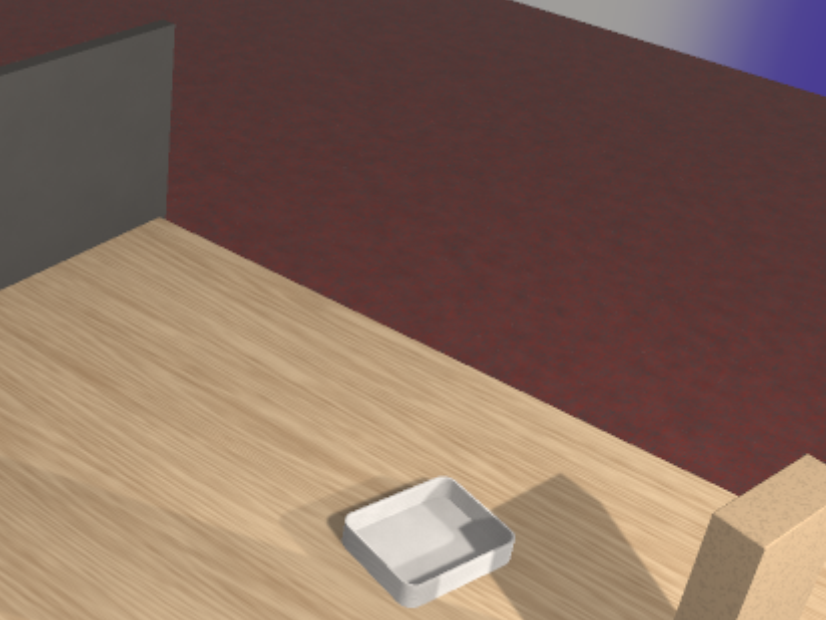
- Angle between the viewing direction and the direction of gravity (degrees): 59 deg
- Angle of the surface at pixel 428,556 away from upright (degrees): 90 deg
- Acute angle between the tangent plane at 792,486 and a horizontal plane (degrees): 0 deg
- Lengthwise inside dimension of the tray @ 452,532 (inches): 4.8 inches
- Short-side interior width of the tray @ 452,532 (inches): 3.8 inches
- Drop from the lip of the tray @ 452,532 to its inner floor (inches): 0.9 inches
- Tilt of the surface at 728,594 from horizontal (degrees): 90 deg
